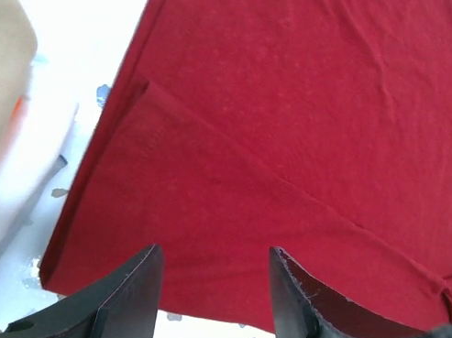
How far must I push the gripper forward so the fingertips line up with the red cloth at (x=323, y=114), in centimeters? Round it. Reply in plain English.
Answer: The axial distance from the jaws to the red cloth is 16 centimeters.
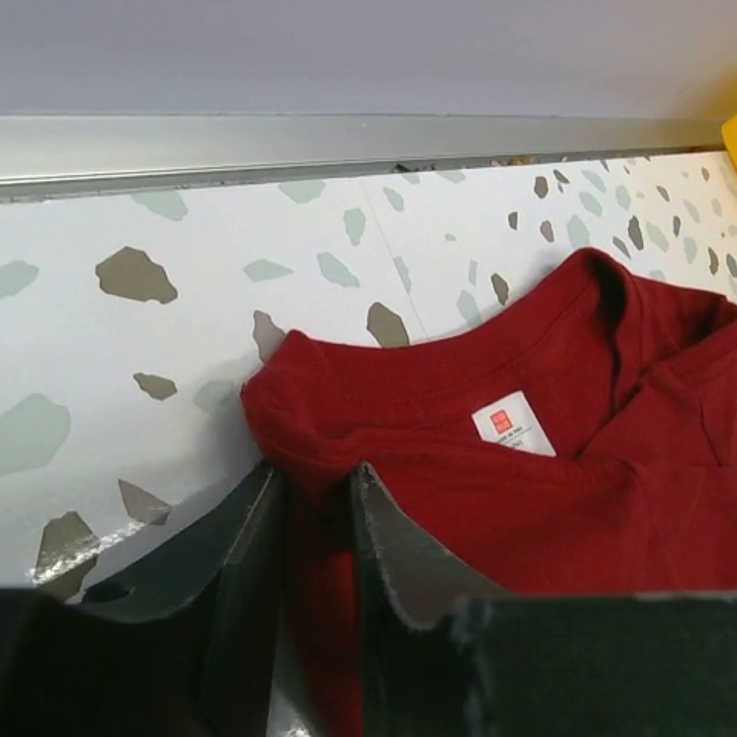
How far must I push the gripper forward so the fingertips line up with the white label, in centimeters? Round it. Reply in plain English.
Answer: The axial distance from the jaws to the white label is 4 centimeters.
